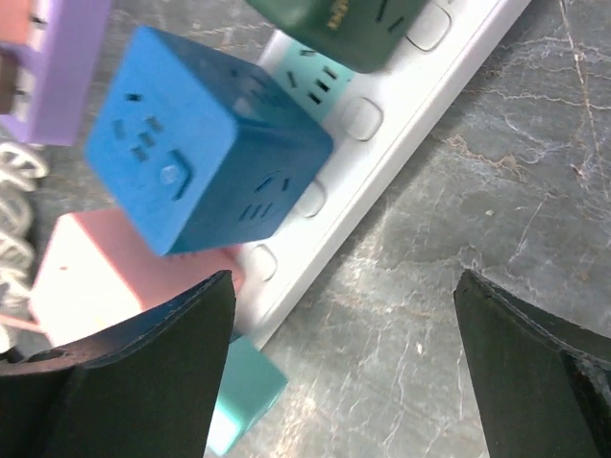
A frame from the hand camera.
Locate the pink cube seen at x=104, y=278 first; is the teal plug seen at x=254, y=379 on its left or right side in the image? Answer: right
To reach the long white power strip seen at x=392, y=103, which way would the teal plug seen at x=254, y=379 need to slide across the image, right or left? Answer: right
left or right: gripper position relative to the bright blue plastic plug seen at x=208, y=151 in the image? Answer: right
The teal plug seen at x=254, y=379 is the goal: which vertical direction on screen gets the long white power strip seen at x=392, y=103 there? Answer: down
Take the bright blue plastic plug seen at x=208, y=151 as the reference point: in the frame, is the pink cube seen at x=104, y=278 up or down from it? Answer: down
